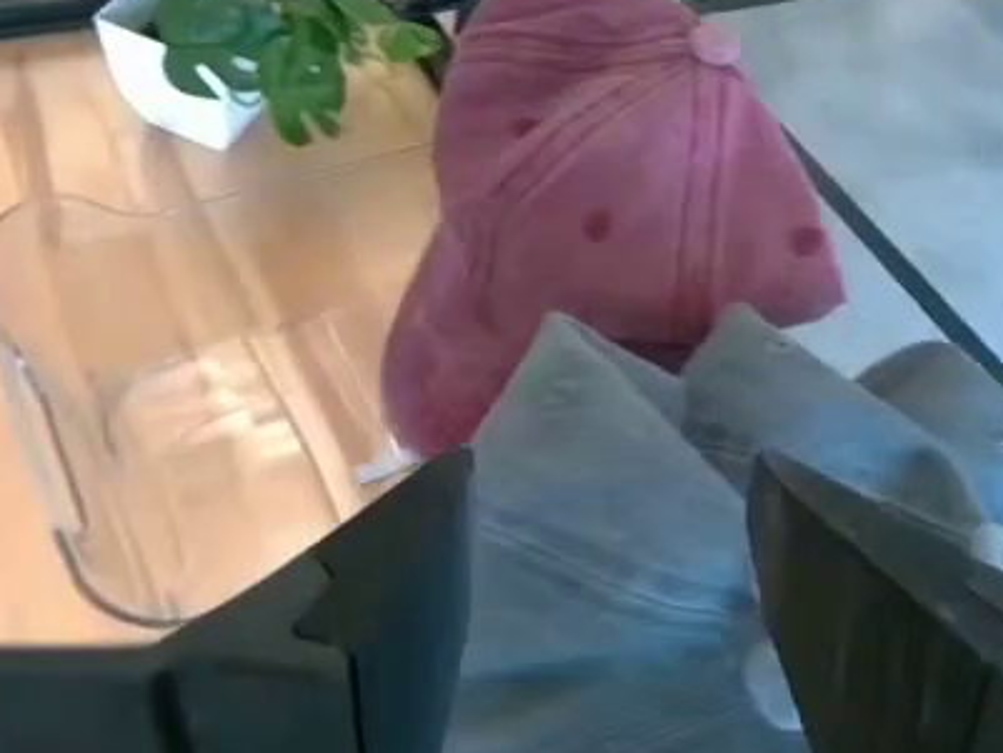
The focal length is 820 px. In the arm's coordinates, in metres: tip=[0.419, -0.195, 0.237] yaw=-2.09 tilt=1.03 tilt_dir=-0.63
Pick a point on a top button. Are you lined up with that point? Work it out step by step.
Top button: pixel (716, 46)
Where the gripper would land if lowered straight down: (520, 690)
Gap right in the picture ≈ 0.054 m
Gap up in the picture ≈ 0.197 m
Picture right, in the arm's axes = (cos(yaw), sin(yaw)) = (cos(-2.09), sin(-2.09)) = (-0.496, -0.868)
Picture up, in the arm's axes = (-sin(yaw), cos(yaw)) = (0.868, -0.496)
Move = gap right × picture right + gap up × picture up = 0.054 × (-0.496, -0.868) + 0.197 × (0.868, -0.496) = (0.144, -0.145) m
Goal = tip + move = (0.419, -0.195) + (0.144, -0.145) = (0.563, -0.340) m
Distance to move = √(0.144² + (-0.145)²) = 0.204 m
Lined up (within 0.02 m)? 0.204 ≥ 0.02, so no
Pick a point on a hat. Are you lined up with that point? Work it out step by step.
Hat: pixel (626, 188)
Where the gripper would land if lowered straight down: (520, 690)
Gap right in the picture ≈ 0.030 m
Gap up in the picture ≈ 0.157 m
Picture right, in the arm's axes = (cos(yaw), sin(yaw)) = (cos(-2.09), sin(-2.09)) = (-0.496, -0.868)
Picture up, in the arm's axes = (-sin(yaw), cos(yaw)) = (0.868, -0.496)
Move = gap right × picture right + gap up × picture up = 0.030 × (-0.496, -0.868) + 0.157 × (0.868, -0.496) = (0.121, -0.104) m
Goal = tip + move = (0.419, -0.195) + (0.121, -0.104) = (0.540, -0.299) m
Distance to move = √(0.121² + (-0.104)²) = 0.160 m
Lined up (within 0.02 m)? 0.160 ≥ 0.02, so no
